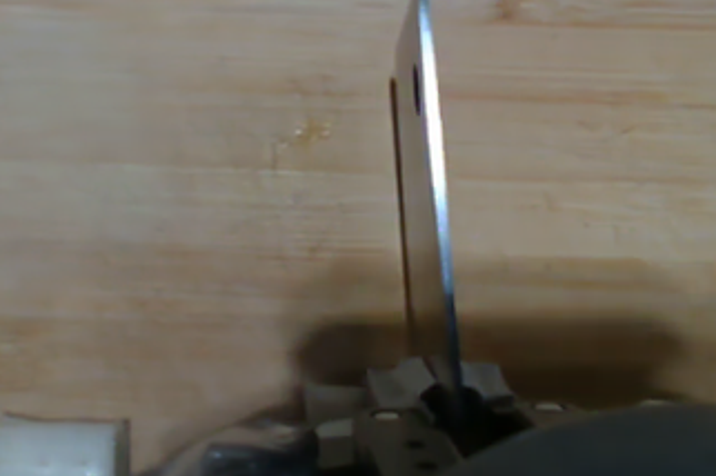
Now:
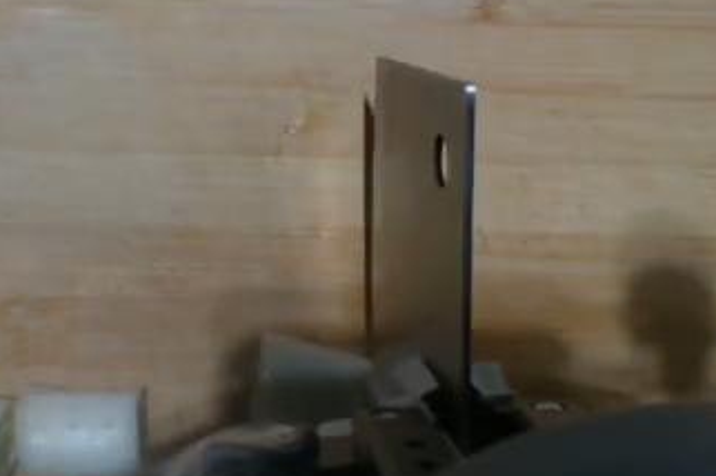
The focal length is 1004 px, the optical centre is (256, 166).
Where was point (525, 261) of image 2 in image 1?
[548, 288]
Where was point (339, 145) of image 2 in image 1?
[341, 158]
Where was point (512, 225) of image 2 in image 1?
[536, 249]
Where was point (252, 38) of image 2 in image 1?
[245, 39]
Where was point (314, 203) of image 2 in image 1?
[312, 221]
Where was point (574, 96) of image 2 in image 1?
[607, 105]
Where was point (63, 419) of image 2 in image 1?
[30, 455]
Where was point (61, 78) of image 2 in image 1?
[36, 82]
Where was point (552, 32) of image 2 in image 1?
[583, 32]
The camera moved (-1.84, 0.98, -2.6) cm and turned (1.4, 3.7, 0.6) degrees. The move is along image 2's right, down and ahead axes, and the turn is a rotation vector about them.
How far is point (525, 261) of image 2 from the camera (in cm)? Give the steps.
In image 1: (548, 288)
Lens distortion: small
With the camera's turn undone = (548, 288) rotated by (-1.4, -3.7, -0.6) degrees = (481, 308)
Disparity in y = 308 - 261 = 47 px
Pixels from centre = 308 - 166 = 142 px
Depth = (focal length * move down - pixels from centre * move ahead) / disparity = (1004 * 0.98 - 142 * (-2.6)) / 47 = (983.92 - (-369.2)) / 47 = 1353.12 / 47 = 28.8 cm
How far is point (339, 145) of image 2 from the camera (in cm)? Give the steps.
In image 1: (341, 158)
Lens distortion: small
With the camera's turn undone = (341, 158) rotated by (-1.4, -3.7, -0.6) degrees = (276, 182)
Disparity in x = 276 - 339 = -63 px
Pixels from centre = 276 - 256 = 20 px
Depth = (focal length * move right - pixels from centre * move ahead) / disparity = (1004 * (-1.84) - 20 * (-2.6)) / (-63) = (-1847.36 - (-52)) / (-63) = -1795.36 / (-63) = 28.5 cm
